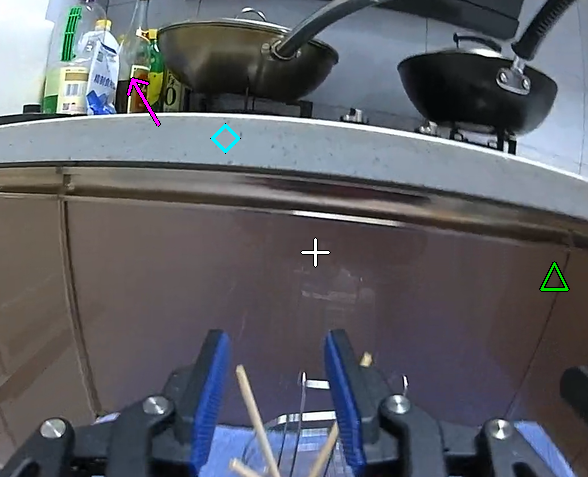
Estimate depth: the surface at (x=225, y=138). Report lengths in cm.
approximately 28.1 centimetres
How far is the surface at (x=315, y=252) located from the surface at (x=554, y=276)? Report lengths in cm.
approximately 28.1 centimetres
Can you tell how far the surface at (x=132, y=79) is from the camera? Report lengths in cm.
approximately 56.6 centimetres
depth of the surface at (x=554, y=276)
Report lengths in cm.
approximately 31.8 centimetres
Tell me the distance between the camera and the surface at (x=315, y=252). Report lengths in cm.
approximately 31.3 centimetres
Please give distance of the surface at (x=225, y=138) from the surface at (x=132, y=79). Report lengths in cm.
approximately 43.7 centimetres
